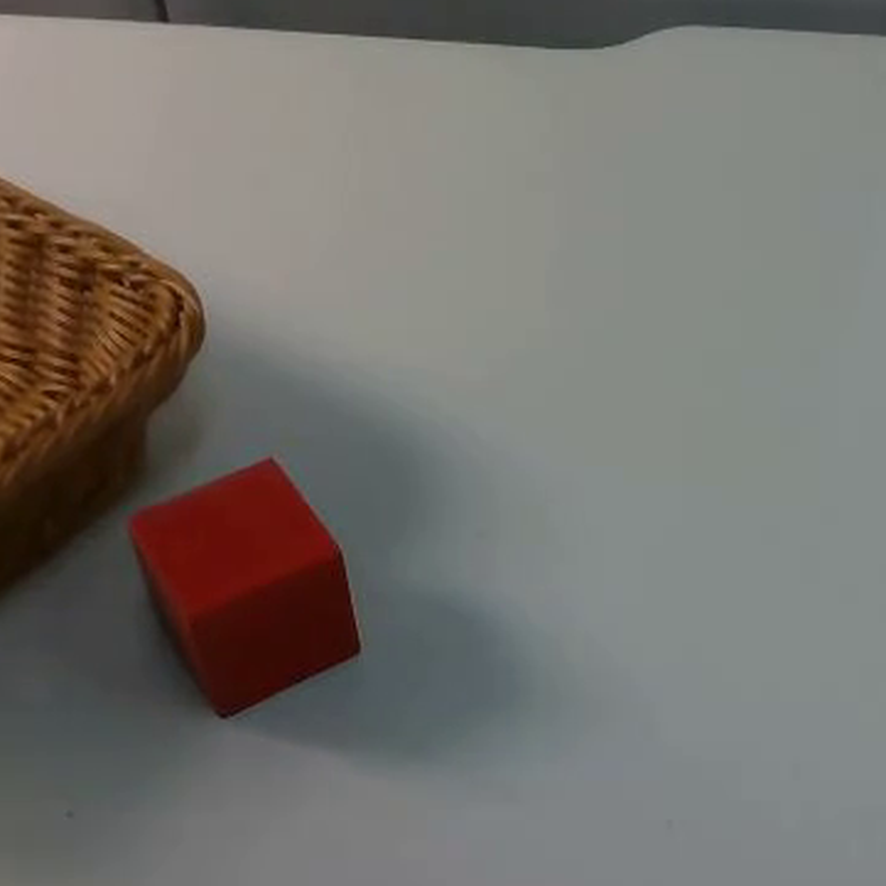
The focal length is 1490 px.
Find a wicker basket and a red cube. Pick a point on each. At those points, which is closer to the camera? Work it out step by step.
Wicker basket: pixel (15, 342), depth ~ 55.5 cm
Red cube: pixel (244, 568), depth ~ 44.2 cm
Compare the depths: 44.2 < 55.5
Closer: red cube
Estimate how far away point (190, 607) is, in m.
0.431
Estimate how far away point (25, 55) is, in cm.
72.4
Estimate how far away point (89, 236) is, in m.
0.523
